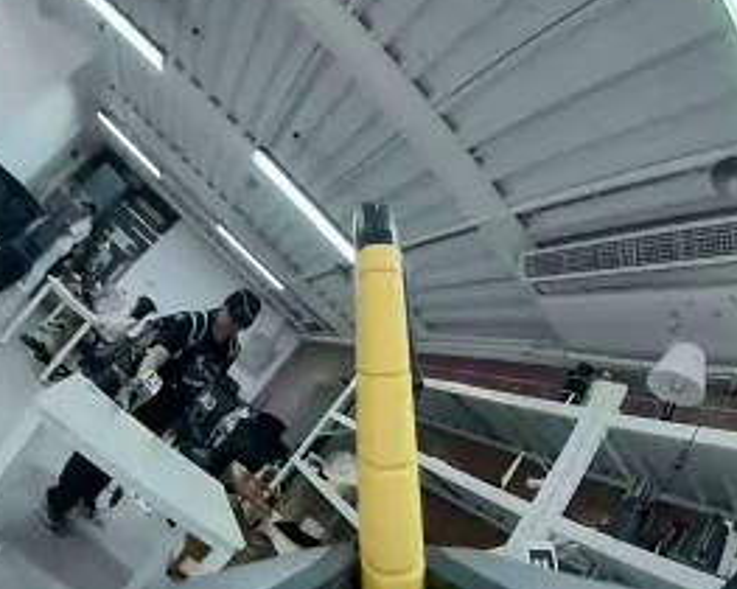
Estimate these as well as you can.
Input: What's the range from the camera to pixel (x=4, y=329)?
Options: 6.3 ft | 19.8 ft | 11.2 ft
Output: 11.2 ft
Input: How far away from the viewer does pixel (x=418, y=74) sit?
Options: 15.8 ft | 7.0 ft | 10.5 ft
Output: 7.0 ft
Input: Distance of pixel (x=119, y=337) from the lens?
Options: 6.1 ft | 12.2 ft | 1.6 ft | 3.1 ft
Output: 12.2 ft
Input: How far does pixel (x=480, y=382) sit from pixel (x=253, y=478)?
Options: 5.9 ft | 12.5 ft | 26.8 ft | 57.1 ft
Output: 5.9 ft
